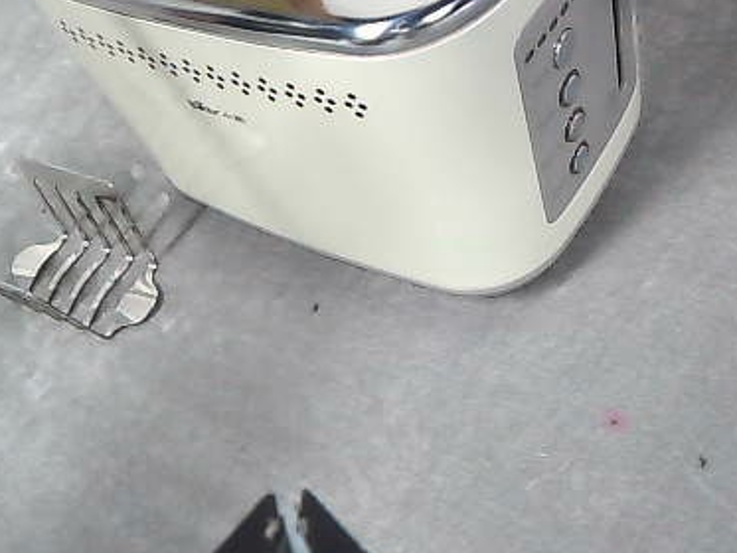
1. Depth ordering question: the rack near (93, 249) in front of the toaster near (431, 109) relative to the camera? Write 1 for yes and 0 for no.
0
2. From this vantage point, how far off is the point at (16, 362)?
502 millimetres
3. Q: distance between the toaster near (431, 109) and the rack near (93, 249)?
287 millimetres
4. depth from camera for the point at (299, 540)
109 millimetres
